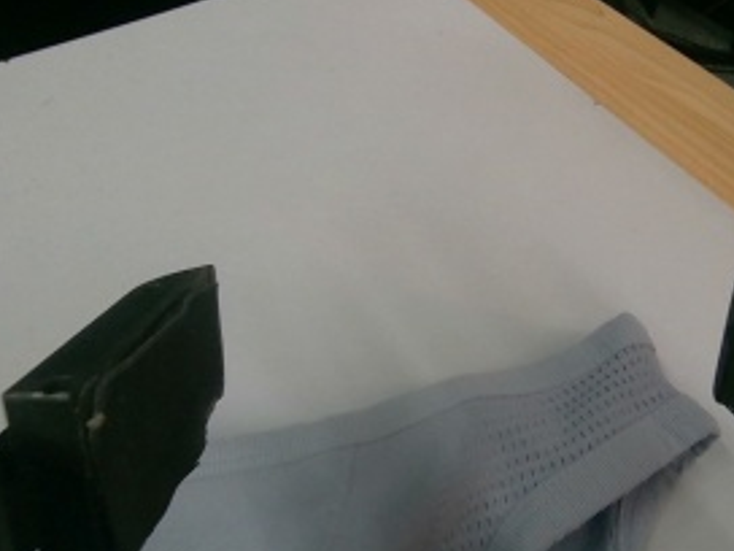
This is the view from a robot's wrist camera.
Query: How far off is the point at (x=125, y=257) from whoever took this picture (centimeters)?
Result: 24.7 cm or so.
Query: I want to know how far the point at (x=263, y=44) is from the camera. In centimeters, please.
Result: 33.2 cm.
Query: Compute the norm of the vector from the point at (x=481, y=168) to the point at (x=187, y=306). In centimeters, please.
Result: It comes to 20.9 cm.
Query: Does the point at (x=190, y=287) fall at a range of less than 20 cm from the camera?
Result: yes
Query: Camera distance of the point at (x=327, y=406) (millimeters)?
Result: Somewhere near 205 mm.
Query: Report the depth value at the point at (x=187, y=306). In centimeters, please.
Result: Approximately 8.1 cm.
